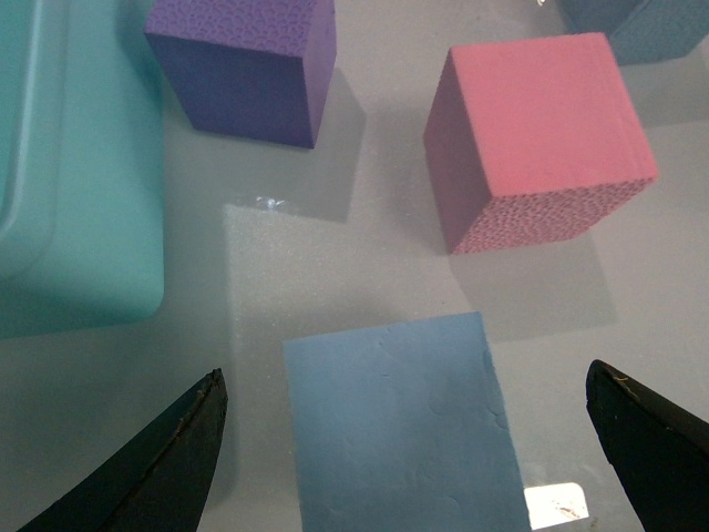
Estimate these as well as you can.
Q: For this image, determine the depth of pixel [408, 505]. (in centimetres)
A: About 11.4 centimetres
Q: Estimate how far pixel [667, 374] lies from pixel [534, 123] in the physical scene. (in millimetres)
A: About 130 millimetres
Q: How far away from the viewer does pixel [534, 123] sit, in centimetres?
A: About 15.1 centimetres
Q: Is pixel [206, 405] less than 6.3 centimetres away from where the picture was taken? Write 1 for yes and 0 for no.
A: 0
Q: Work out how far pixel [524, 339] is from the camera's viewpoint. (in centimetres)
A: About 19.5 centimetres
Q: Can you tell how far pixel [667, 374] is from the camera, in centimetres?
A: About 19.4 centimetres
